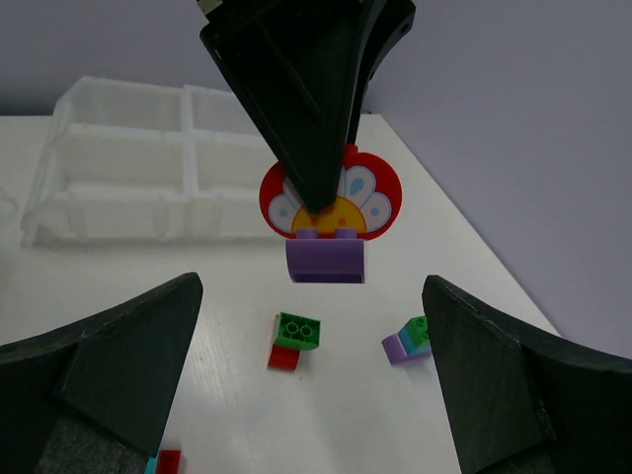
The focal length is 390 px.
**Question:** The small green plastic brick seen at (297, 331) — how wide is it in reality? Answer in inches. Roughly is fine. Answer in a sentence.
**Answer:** Measured across, the small green plastic brick seen at (297, 331) comes to 2 in.

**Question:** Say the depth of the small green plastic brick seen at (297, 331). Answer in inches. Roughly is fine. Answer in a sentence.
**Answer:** In camera coordinates, the small green plastic brick seen at (297, 331) has a depth of 17 in.

